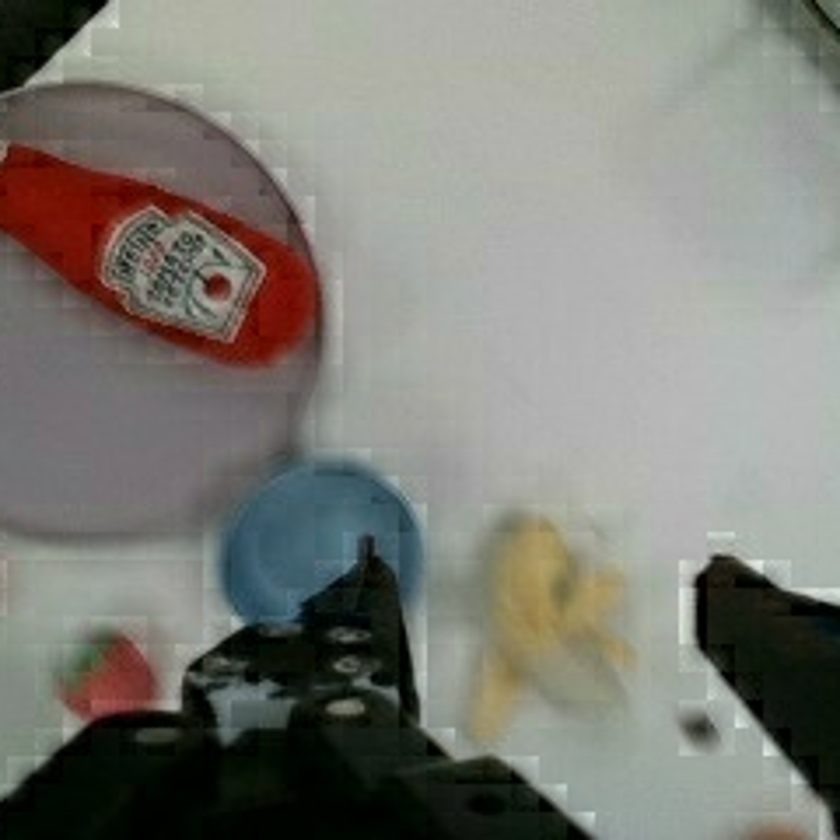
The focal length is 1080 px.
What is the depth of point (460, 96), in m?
0.62
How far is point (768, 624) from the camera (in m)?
0.16
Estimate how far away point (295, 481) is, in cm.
59.8
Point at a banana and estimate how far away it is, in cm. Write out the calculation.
Pixel: (540, 614)
Opposite edges: (481, 626), (624, 638)
Size in the image = √((624 − 481)² + (638 − 626)²) = 144 px
Physical size ≈ 8.3 cm
Distance = focal length × physical size ÷ size in the image = 1080 × 8.3 ÷ 144 = 62.2 cm
